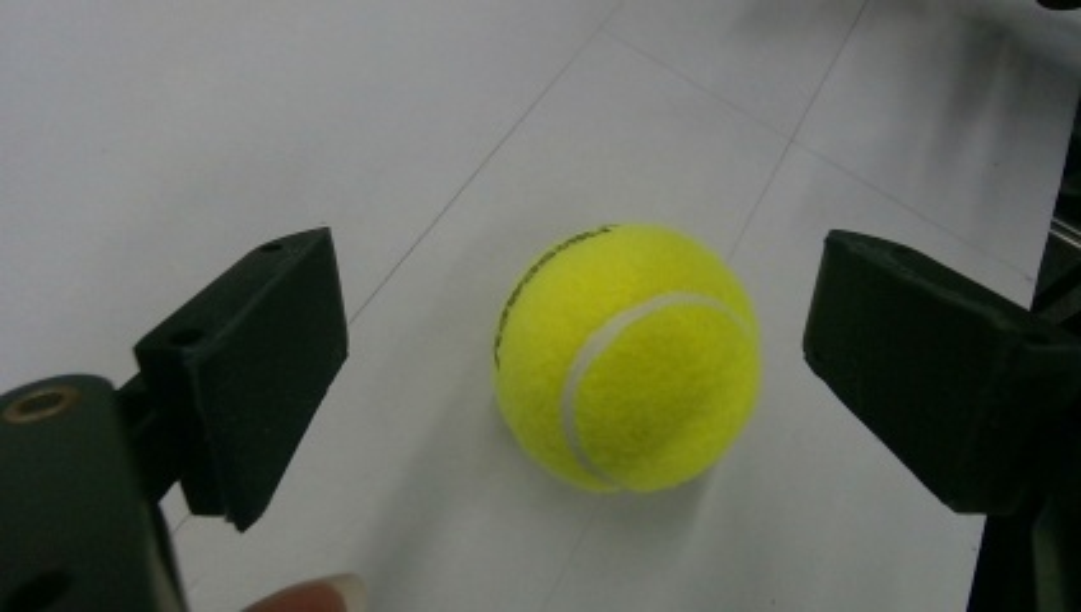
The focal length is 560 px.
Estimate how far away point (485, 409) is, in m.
0.17
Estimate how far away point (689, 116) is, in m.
0.23
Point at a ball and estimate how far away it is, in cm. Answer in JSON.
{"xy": [625, 355], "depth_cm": 11.3}
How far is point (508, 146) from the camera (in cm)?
20.5
